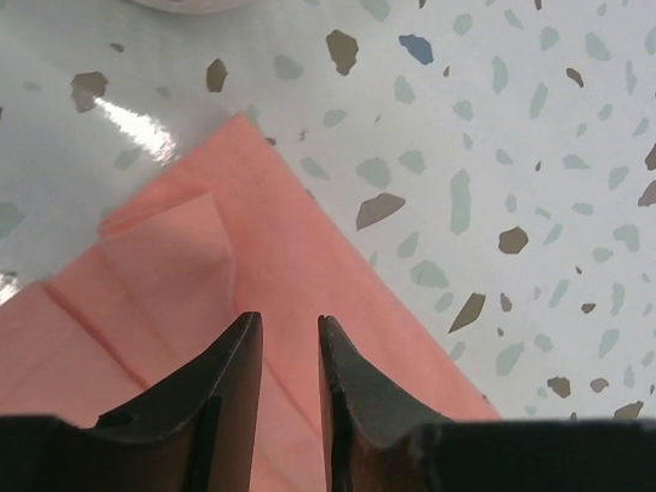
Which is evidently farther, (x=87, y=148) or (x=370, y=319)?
(x=370, y=319)

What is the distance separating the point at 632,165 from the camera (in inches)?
10.86

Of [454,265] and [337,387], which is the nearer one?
[337,387]

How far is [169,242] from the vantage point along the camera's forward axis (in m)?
0.194

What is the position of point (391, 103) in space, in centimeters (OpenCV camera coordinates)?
(3.0, -6.7, 22.3)

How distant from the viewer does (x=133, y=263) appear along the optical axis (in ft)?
0.624

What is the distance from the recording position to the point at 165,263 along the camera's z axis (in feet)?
0.637

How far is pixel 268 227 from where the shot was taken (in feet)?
0.680

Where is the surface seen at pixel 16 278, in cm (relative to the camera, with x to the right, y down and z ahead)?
(-12.0, 1.2, 17.7)

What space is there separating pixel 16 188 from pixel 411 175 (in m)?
0.168

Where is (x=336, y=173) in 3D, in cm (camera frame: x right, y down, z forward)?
(0.4, -3.3, 21.7)

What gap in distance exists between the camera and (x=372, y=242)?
0.738 ft

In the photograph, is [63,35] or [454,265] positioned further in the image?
[454,265]

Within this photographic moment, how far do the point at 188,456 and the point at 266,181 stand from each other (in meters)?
0.153

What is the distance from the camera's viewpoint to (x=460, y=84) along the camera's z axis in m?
0.235

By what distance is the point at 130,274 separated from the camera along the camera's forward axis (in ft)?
0.623

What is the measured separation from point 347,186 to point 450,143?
0.193 ft

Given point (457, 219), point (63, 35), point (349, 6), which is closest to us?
point (63, 35)

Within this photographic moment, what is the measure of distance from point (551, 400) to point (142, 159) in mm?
248

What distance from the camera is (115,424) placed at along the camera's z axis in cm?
6.8

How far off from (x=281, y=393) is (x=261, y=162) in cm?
10.4

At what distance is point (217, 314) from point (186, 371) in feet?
0.356

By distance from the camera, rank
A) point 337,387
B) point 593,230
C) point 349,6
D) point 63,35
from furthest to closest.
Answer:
point 593,230 → point 349,6 → point 63,35 → point 337,387
